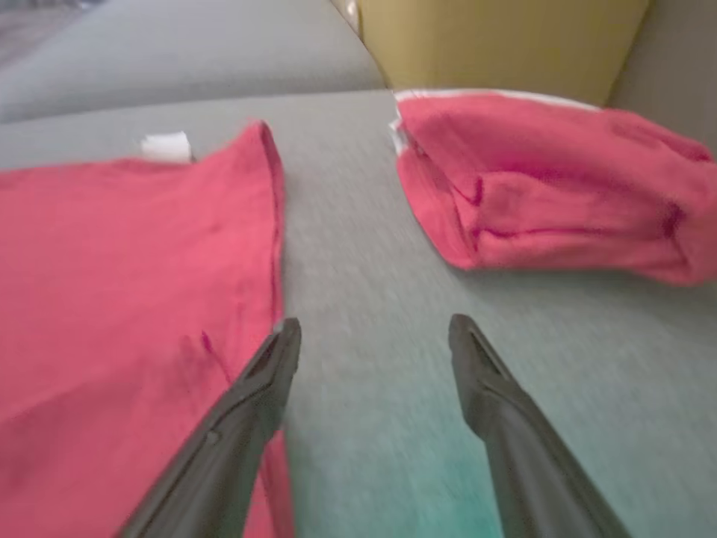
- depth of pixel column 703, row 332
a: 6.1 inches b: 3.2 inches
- a
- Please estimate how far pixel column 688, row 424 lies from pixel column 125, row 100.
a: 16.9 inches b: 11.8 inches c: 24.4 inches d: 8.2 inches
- c
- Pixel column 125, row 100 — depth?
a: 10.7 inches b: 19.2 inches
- b
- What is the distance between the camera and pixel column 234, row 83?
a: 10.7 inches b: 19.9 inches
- b
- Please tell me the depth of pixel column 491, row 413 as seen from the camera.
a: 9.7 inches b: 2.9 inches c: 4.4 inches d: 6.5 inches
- b
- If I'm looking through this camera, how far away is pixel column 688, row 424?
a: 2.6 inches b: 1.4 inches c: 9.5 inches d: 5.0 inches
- d
